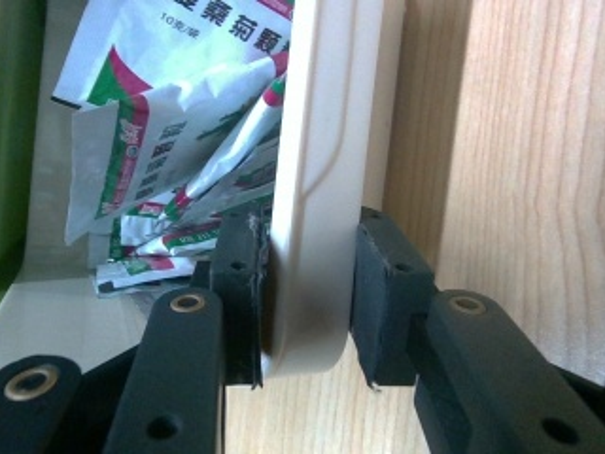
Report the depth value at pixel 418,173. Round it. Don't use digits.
fourteen centimetres
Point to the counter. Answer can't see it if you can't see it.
553,171
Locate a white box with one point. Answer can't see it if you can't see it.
326,171
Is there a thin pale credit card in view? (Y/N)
N
